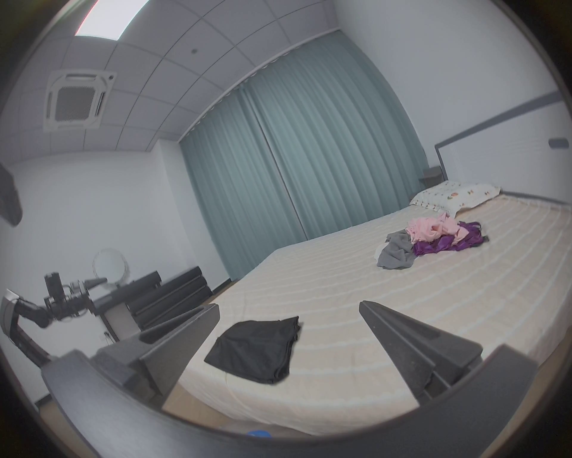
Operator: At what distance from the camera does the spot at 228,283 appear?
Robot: 9 ft.
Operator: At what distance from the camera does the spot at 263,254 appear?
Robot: 8 ft.
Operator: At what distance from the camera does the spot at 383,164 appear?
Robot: 5 ft.
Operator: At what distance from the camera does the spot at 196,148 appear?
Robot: 8 ft.
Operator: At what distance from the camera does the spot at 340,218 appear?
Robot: 6 ft.
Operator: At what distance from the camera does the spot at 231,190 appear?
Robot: 7 ft.
